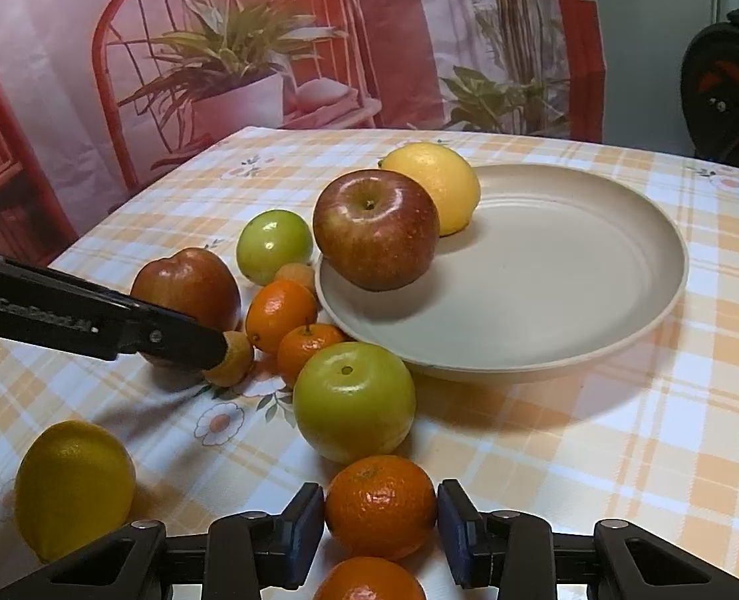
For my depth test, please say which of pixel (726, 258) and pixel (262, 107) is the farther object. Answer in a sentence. Of pixel (726, 258) and pixel (262, 107), the one farther from the camera is pixel (262, 107).
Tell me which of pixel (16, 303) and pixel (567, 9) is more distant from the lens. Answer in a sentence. As for pixel (16, 303) and pixel (567, 9), the farther away is pixel (567, 9).
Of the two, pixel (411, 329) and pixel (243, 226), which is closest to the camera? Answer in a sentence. Between pixel (411, 329) and pixel (243, 226), the one closer to the camera is pixel (411, 329).
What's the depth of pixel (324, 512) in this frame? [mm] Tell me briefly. Judging by eye, pixel (324, 512) is 131 mm from the camera.
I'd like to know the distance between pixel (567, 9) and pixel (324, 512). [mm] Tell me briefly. The estimated distance from pixel (324, 512) to pixel (567, 9) is 985 mm.
